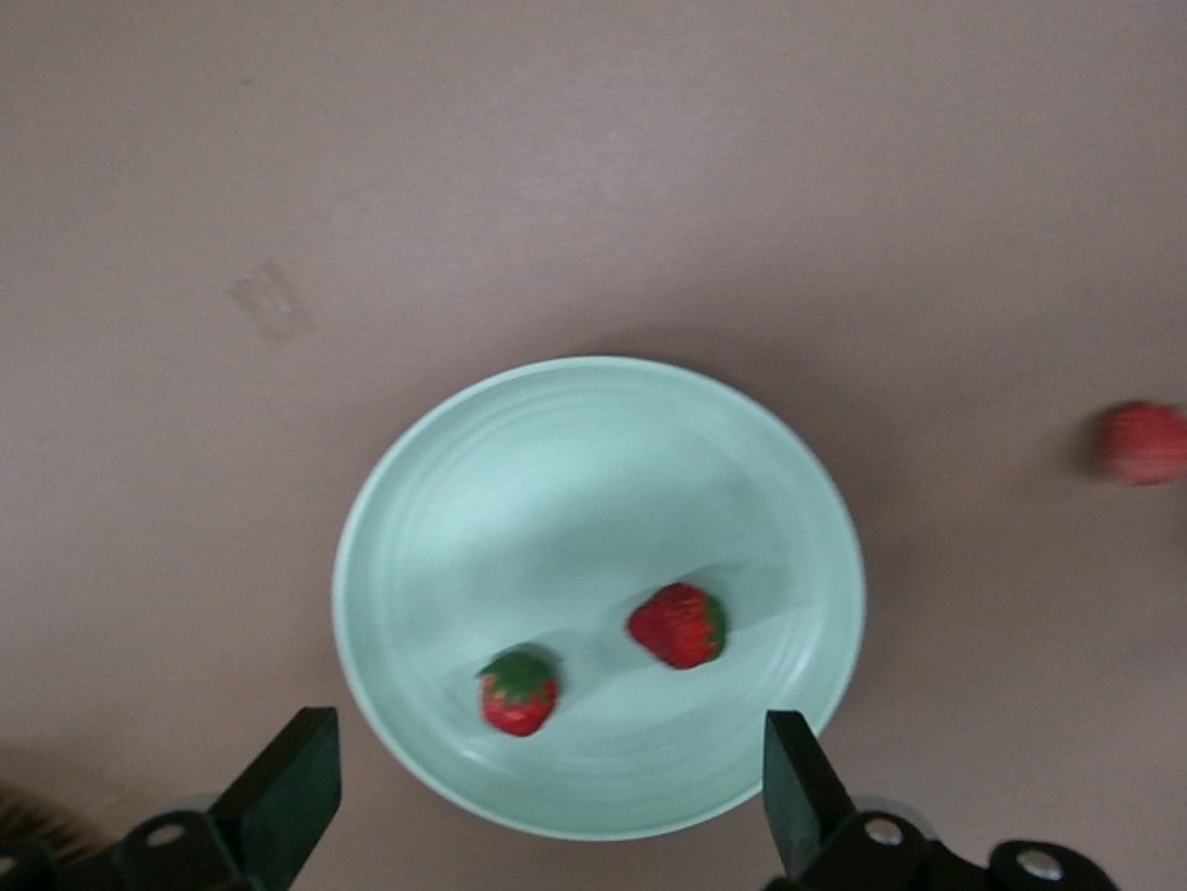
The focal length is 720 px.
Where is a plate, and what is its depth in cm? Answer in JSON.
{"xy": [555, 490], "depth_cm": 28.0}
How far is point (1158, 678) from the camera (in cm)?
30.4
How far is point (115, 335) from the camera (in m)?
0.267
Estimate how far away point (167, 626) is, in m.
0.296
